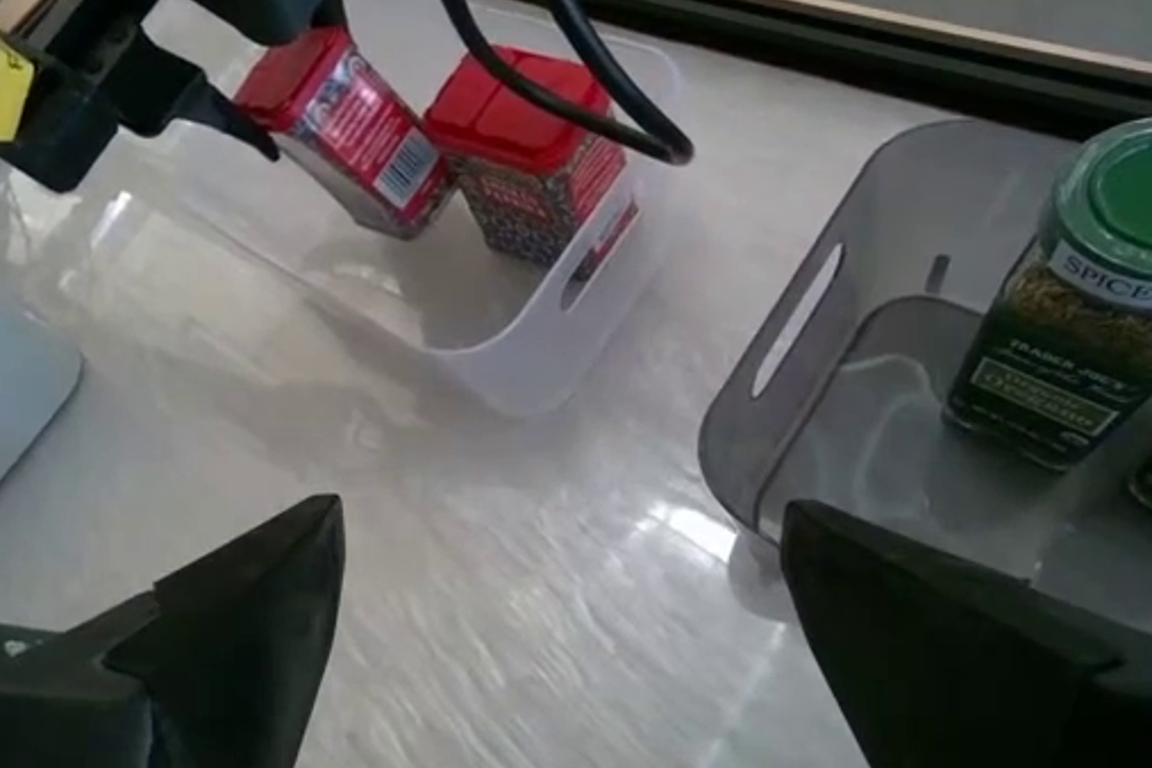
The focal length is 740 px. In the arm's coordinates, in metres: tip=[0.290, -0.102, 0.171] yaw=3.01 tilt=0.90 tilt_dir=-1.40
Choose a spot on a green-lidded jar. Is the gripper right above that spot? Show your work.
Green-lidded jar: pixel (1096, 321)
Going straight down, the gripper lands at: (703, 675)
Offset right in the picture ~ 0.111 m
Offset up in the picture ~ 0.065 m
Picture right, in the arm's axes = (cos(yaw), sin(yaw)) = (cos(3.01), sin(3.01)) = (-0.991, 0.131)
Picture up, in the arm's axes = (-sin(yaw), cos(yaw)) = (-0.131, -0.991)
Move = offset right * picture right + offset up * picture up = 0.111 * (-0.991, 0.131) + 0.065 * (-0.131, -0.991) = (-0.119, -0.050) m
Target = tip + move = (0.290, -0.102) + (-0.119, -0.050) = (0.171, -0.152) m
Length of the move = sqrt((-0.119)**2 + (-0.050)**2) = 0.129 m
Lined up (within 0.02 m)? 0.129 >= 0.02, so no
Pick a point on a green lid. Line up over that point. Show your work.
Green lid: pixel (1137, 189)
Going straight down, the gripper lands at: (703, 675)
Offset right in the picture ~ 0.118 m
Offset up in the picture ~ 0.083 m
Picture right, in the arm's axes = (cos(yaw), sin(yaw)) = (cos(3.01), sin(3.01)) = (-0.991, 0.131)
Picture up, in the arm's axes = (-sin(yaw), cos(yaw)) = (-0.131, -0.991)
Move = offset right * picture right + offset up * picture up = 0.118 * (-0.991, 0.131) + 0.083 * (-0.131, -0.991) = (-0.128, -0.067) m
Target = tip + move = (0.290, -0.102) + (-0.128, -0.067) = (0.162, -0.169) m
Length of the move = sqrt((-0.128)**2 + (-0.067)**2) = 0.144 m
Lined up before the move (within 0.02 m)? 0.144 >= 0.02, so no
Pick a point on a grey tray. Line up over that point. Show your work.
Grey tray: pixel (823, 430)
Going straight down, the gripper lands at: (703, 675)
Offset right in the picture ~ 0.054 m
Offset up in the picture ~ 0.084 m
Picture right, in the arm's axes = (cos(yaw), sin(yaw)) = (cos(3.01), sin(3.01)) = (-0.991, 0.131)
Picture up, in the arm's axes = (-sin(yaw), cos(yaw)) = (-0.131, -0.991)
Move = offset right * picture right + offset up * picture up = 0.054 * (-0.991, 0.131) + 0.084 * (-0.131, -0.991) = (-0.065, -0.076) m
Target = tip + move = (0.290, -0.102) + (-0.065, -0.076) = (0.225, -0.178) m
Length of the move = sqrt((-0.065)**2 + (-0.076)**2) = 0.100 m
Lined up before the move (within 0.02 m)? 0.100 >= 0.02, so no
